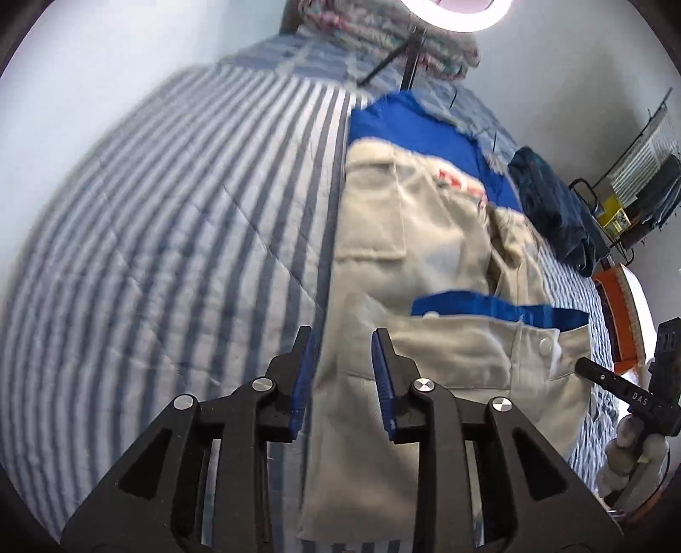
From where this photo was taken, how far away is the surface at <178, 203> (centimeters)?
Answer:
19.8 centimetres from the camera.
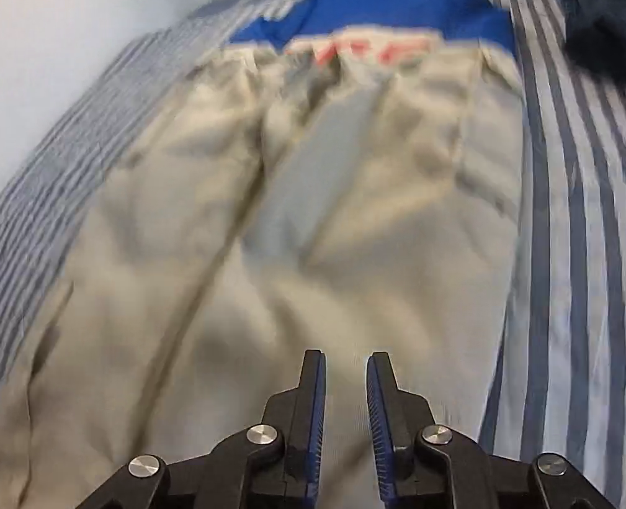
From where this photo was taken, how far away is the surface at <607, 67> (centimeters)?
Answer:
23.9 centimetres from the camera.
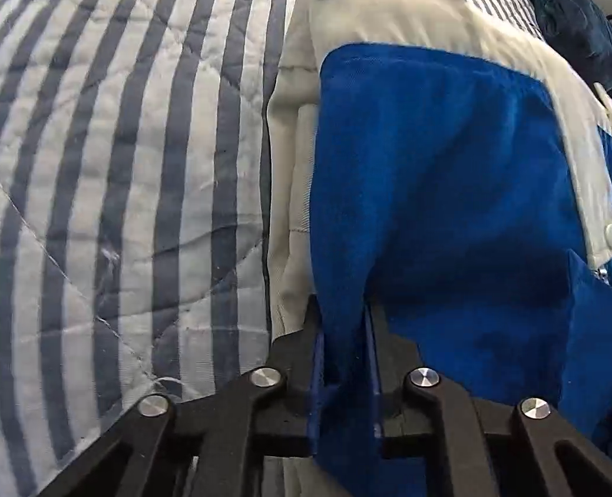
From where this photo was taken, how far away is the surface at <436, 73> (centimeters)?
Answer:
11.6 centimetres from the camera.
